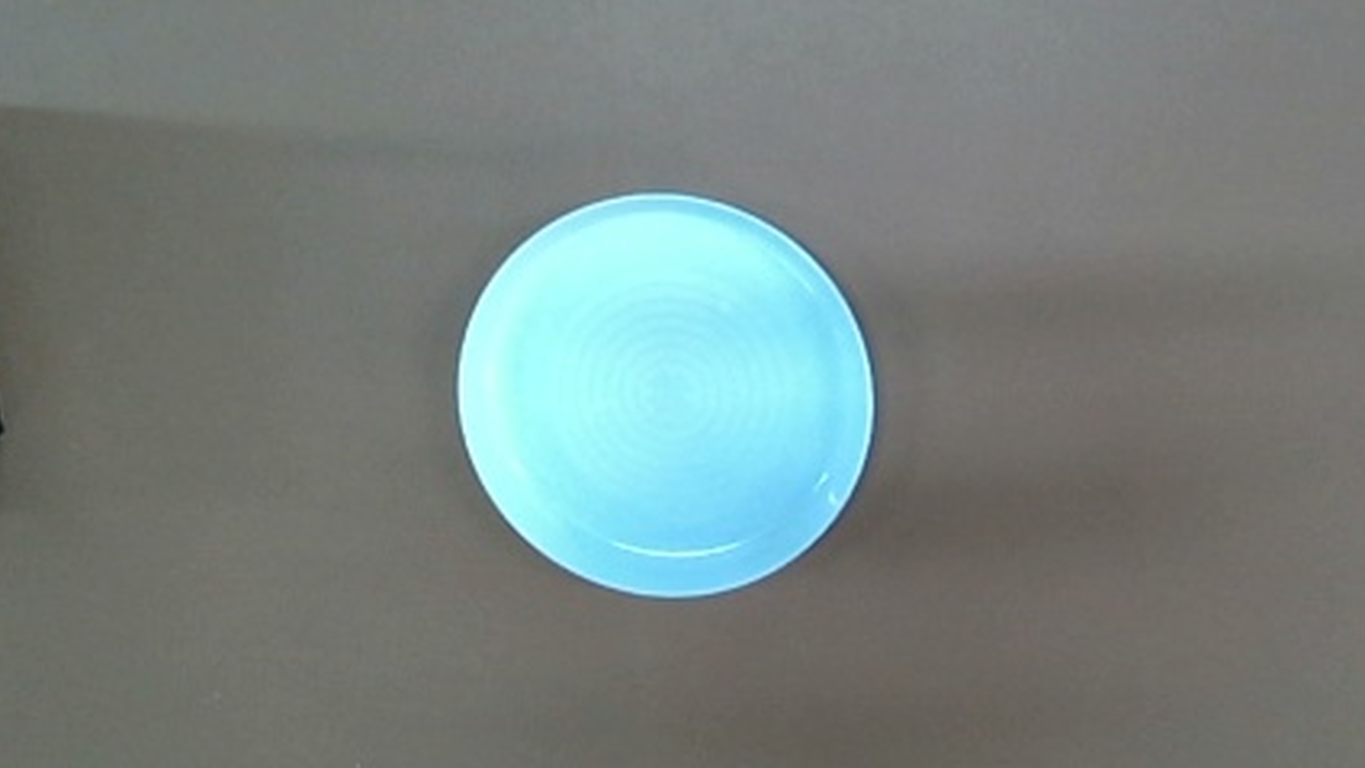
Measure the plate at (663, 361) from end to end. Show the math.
True size: about 18.6 cm
Edge pixels: (460, 395), (871, 395)
Size in pixels = 871 - 460 = 411 px
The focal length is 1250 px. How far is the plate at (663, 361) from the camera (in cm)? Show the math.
Distance = focal length * true size / size in pixels = 1250 * 18.6 / 411 = 56.6 cm
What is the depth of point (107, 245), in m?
0.56
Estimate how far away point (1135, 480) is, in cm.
57.4
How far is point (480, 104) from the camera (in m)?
0.54
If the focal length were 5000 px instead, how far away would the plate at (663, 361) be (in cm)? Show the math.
Distance = focal length * true size / size in pixels = 5000 * 18.6 / 411 = 226.3 cm
